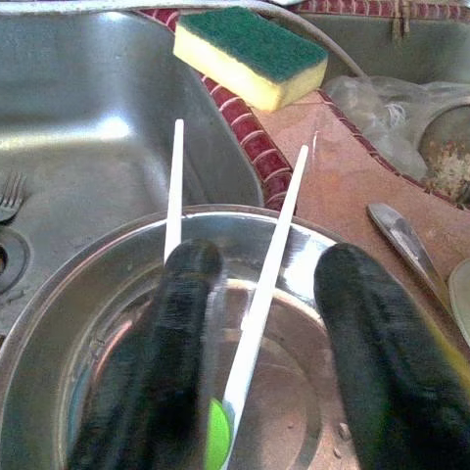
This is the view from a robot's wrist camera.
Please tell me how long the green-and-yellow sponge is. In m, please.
0.104

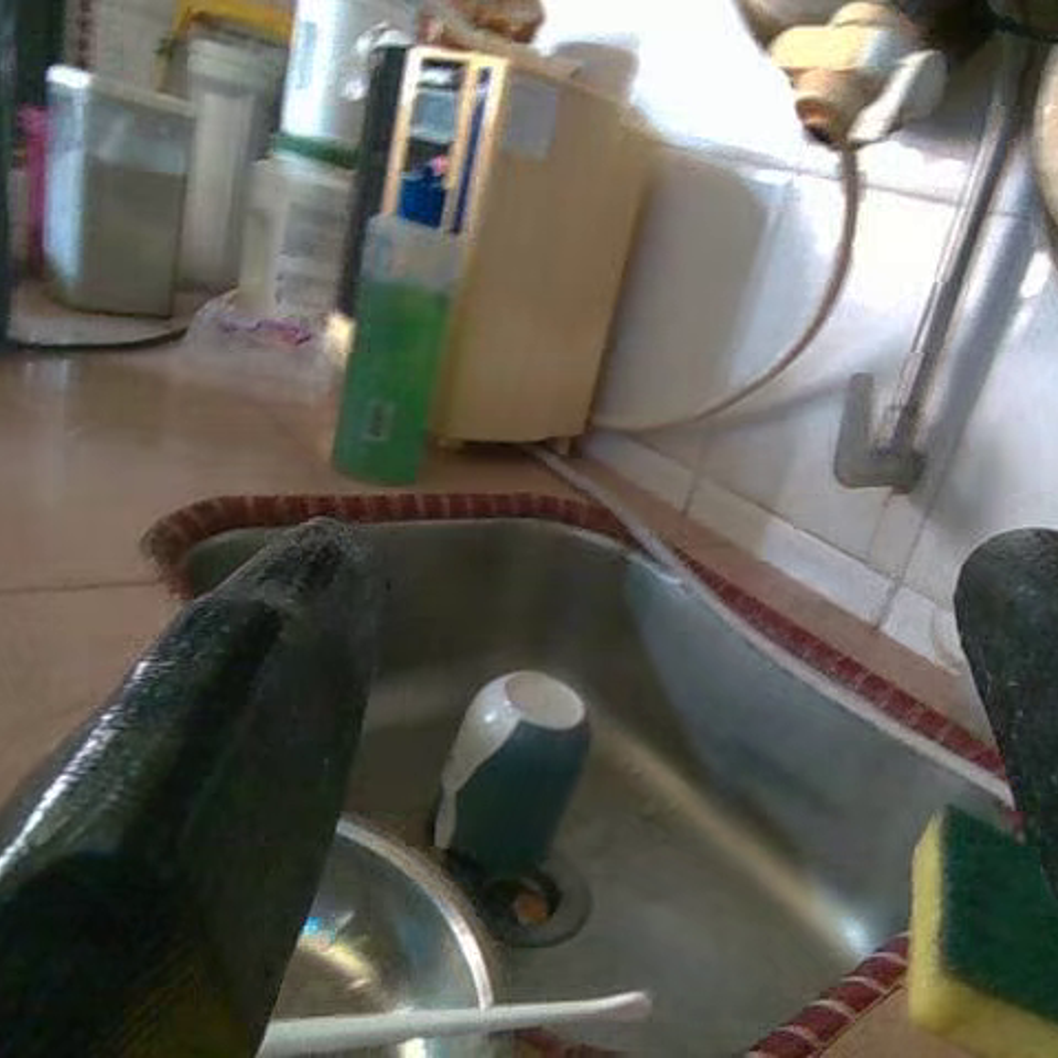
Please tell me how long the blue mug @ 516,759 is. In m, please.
0.121

